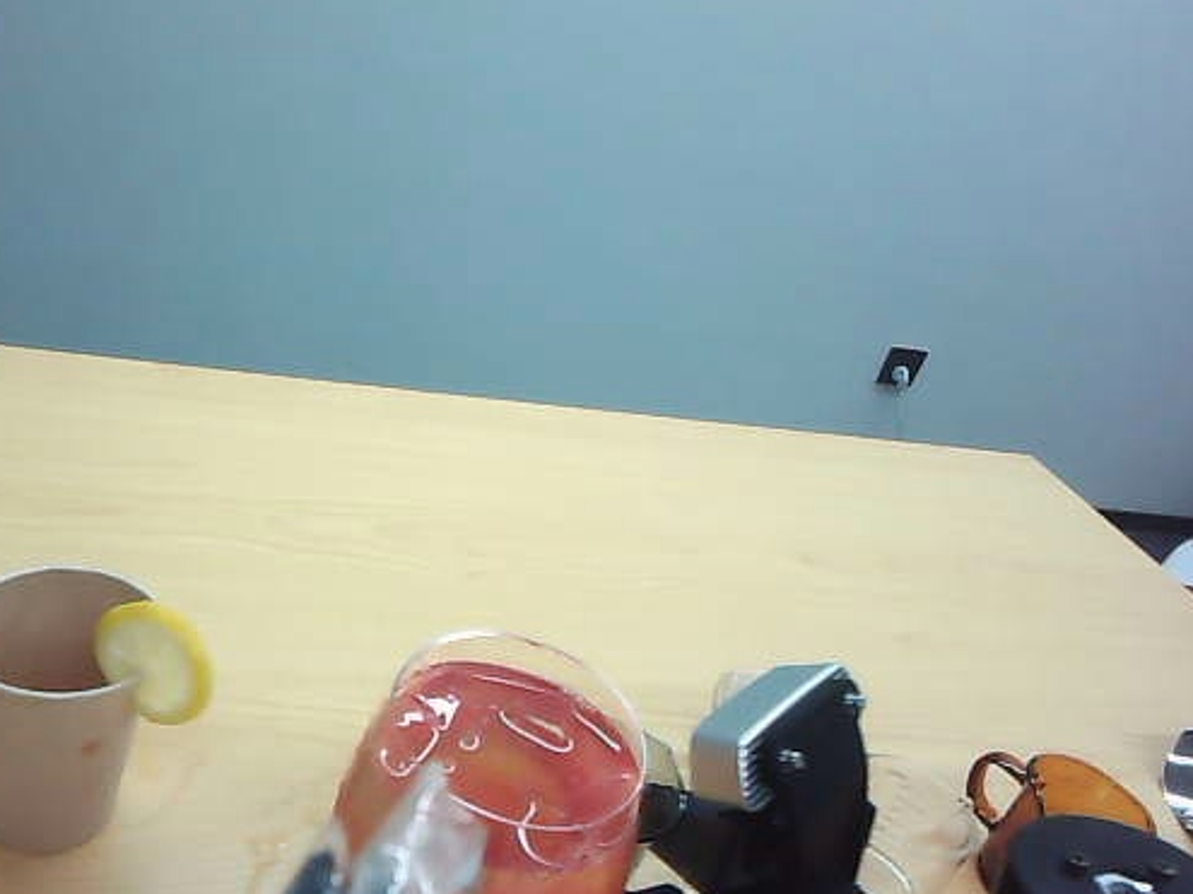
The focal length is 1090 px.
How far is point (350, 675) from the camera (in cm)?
55.8
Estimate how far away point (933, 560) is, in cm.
80.3
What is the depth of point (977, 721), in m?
0.645
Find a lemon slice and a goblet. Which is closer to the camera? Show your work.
Lemon slice: at (157, 661), depth ≈ 39.1 cm
Goblet: at (502, 844), depth ≈ 24.6 cm
Comparison: 24.6 < 39.1
Answer: goblet
